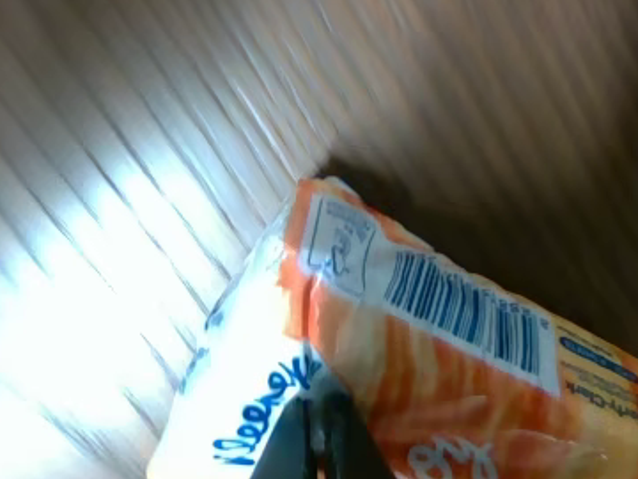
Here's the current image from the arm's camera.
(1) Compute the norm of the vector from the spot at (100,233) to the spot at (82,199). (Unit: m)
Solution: ~0.007 m
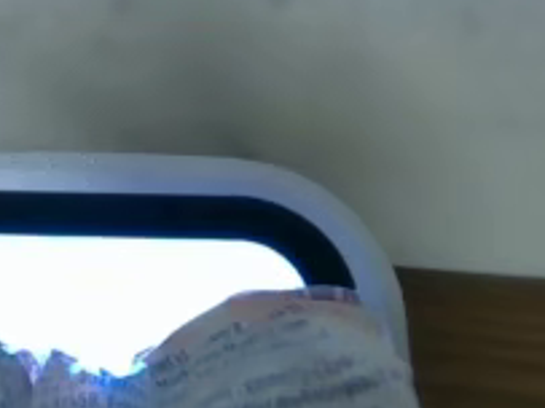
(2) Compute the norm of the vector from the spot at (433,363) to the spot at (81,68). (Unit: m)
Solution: ~0.116 m
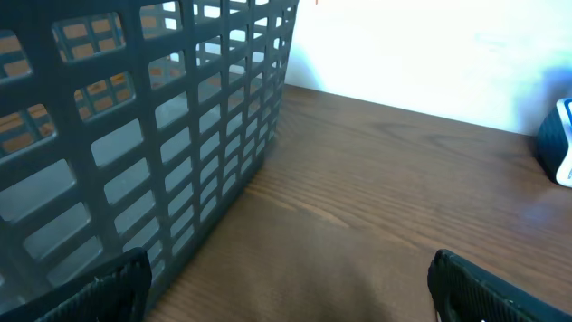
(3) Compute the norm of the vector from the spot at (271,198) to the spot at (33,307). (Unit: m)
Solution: ~0.293 m
